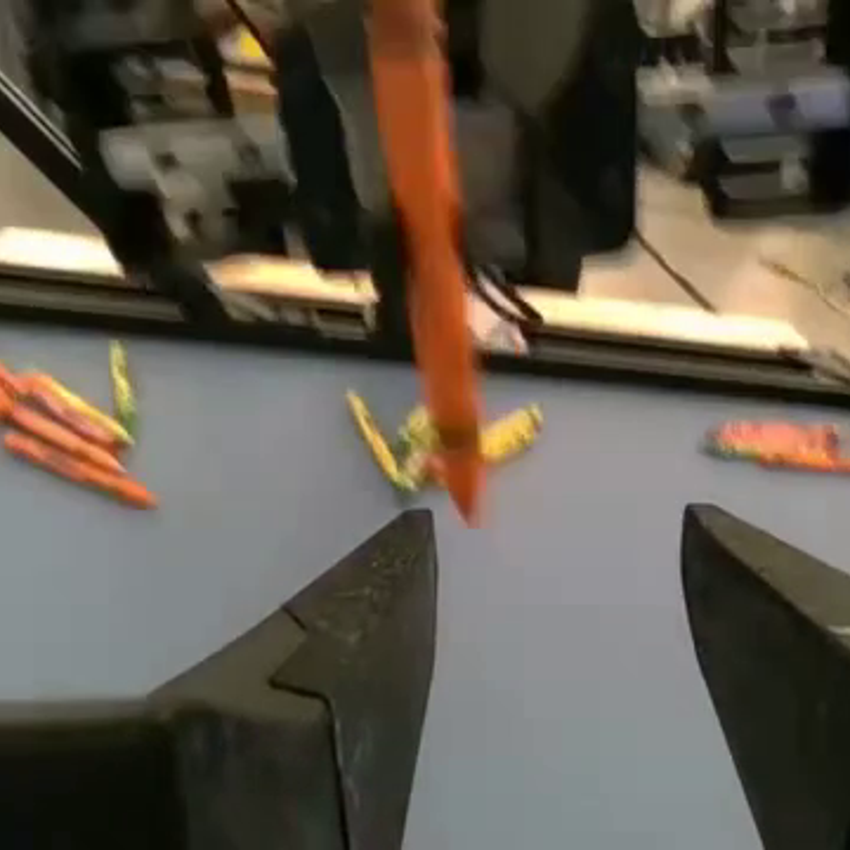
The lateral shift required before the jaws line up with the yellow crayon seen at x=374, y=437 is 0.076 metres left.
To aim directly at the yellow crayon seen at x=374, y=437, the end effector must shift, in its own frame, down.
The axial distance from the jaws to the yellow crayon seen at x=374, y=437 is 0.327 metres.
